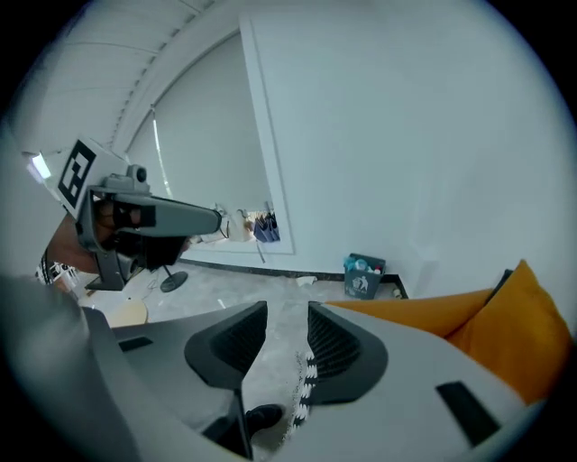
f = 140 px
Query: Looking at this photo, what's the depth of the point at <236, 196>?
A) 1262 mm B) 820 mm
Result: A) 1262 mm
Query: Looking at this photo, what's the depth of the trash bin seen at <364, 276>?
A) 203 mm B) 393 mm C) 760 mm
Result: C) 760 mm
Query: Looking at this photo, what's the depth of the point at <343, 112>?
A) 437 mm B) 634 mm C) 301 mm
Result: B) 634 mm
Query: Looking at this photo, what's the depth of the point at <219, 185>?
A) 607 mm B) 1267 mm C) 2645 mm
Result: B) 1267 mm
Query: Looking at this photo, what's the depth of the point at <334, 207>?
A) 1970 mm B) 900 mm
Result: B) 900 mm
